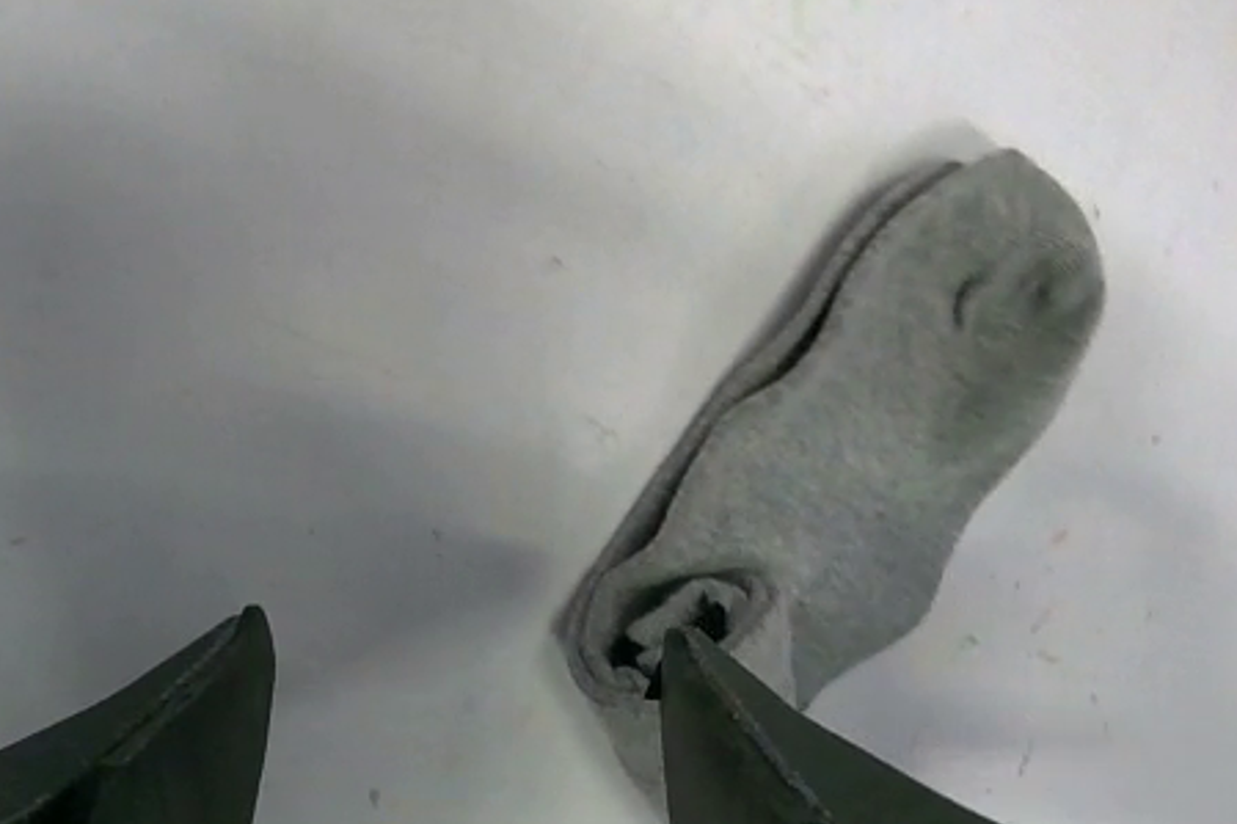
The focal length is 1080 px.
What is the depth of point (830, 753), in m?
0.10
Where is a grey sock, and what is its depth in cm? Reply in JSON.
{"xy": [797, 527], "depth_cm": 21.6}
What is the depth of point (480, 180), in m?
0.16
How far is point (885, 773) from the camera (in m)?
0.09
